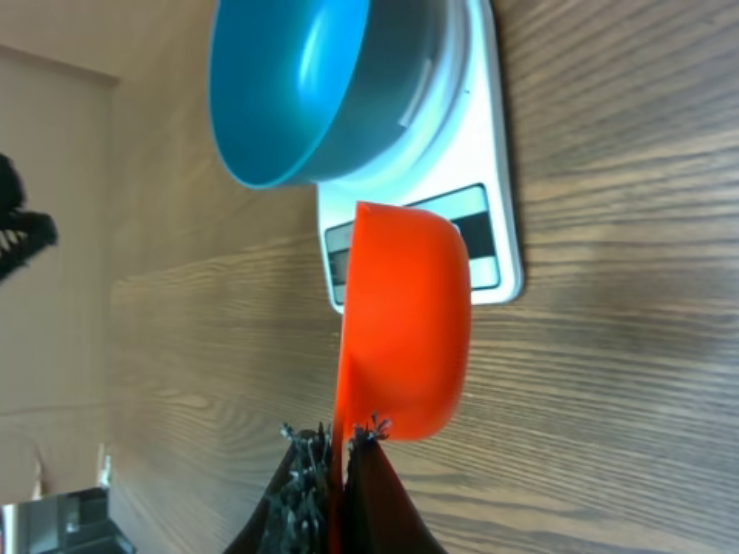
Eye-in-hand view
Q1. Work out how far the spot at pixel (0,387) is from the camera's viewpoint. Report lengths in m.
A1. About 0.780 m

Q2. Give me the depth of the spot at pixel (208,523). Report lengths in m.
A2. About 0.554 m

Q3. Determine the additional camera distance of the spot at pixel (71,373) over the spot at pixel (304,425). Report lengths in m.
A3. About 0.441 m

Q4. Estimate how far the spot at pixel (228,376) lies from the spot at pixel (304,425) in the physical scene. Report lengths in m.
A4. About 0.146 m

Q5. Checking: how far is the spot at pixel (0,387) from the spot at pixel (71,373)? Report lengths in m.
A5. About 0.106 m

Q6. Determine whether the spot at pixel (228,376) is located at a distance greater than 1 m from the camera.
A6. No

